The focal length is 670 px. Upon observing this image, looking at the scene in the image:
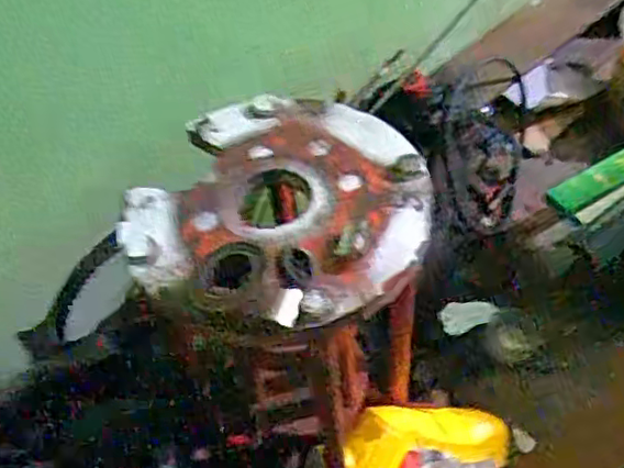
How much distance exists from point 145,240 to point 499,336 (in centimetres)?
60.4

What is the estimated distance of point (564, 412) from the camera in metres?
0.838

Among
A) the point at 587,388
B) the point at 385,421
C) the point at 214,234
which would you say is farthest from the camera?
the point at 587,388

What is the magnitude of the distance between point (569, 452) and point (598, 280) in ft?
0.685

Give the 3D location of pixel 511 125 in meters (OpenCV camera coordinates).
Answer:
(0.320, -0.175, 1.097)

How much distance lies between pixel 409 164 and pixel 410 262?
7.8 cm

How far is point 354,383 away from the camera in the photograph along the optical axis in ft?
2.146

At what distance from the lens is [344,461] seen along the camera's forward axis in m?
0.642

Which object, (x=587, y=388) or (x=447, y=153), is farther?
(x=447, y=153)

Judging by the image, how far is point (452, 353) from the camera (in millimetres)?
890

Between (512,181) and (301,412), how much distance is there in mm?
625

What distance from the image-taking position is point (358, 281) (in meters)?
0.403

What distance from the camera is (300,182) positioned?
18.08 inches

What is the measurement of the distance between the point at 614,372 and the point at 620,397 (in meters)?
0.028

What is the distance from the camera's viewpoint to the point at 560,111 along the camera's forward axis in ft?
3.695

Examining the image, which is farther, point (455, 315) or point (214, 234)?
point (455, 315)

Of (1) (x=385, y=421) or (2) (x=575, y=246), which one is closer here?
(1) (x=385, y=421)

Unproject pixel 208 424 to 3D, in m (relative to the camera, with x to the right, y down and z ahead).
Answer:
(-0.097, 0.177, 0.627)

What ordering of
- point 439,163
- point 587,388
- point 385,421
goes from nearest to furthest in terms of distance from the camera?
point 385,421 → point 587,388 → point 439,163

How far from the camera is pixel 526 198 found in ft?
3.626

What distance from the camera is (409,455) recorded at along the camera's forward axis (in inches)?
26.31

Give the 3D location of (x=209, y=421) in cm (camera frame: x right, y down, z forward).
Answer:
(-9.6, 17.4, 62.6)

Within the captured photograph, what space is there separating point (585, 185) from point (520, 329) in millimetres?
207
